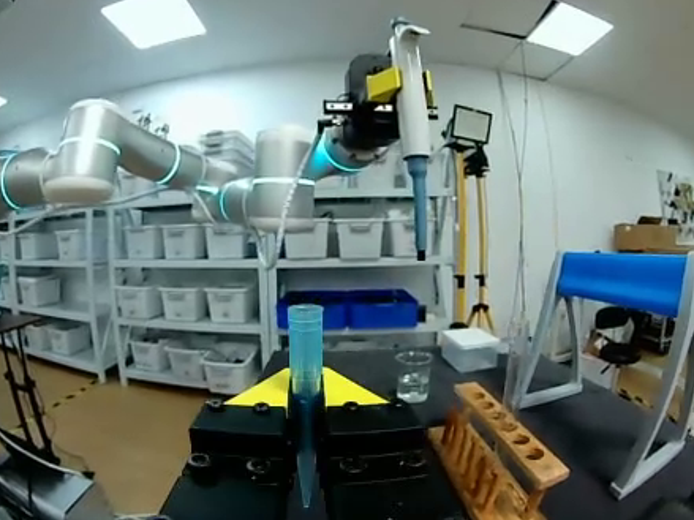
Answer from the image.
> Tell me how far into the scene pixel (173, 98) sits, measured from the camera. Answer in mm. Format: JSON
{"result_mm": 2440}
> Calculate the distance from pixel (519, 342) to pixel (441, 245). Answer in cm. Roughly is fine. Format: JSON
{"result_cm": 219}
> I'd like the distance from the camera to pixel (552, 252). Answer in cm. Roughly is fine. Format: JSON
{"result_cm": 263}
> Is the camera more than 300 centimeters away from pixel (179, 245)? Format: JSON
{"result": false}
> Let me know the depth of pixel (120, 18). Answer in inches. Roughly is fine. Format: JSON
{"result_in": 55}
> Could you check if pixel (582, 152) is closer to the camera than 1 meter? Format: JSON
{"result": false}
